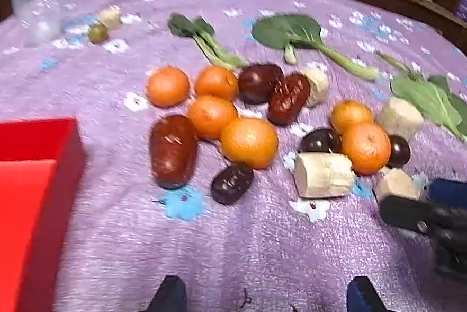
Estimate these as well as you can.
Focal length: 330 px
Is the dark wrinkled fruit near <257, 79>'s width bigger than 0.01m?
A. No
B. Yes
B
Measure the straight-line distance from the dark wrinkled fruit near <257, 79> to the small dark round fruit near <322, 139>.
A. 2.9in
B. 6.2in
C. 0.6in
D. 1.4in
A
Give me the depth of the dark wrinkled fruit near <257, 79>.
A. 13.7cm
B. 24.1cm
B
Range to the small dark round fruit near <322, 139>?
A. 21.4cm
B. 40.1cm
A
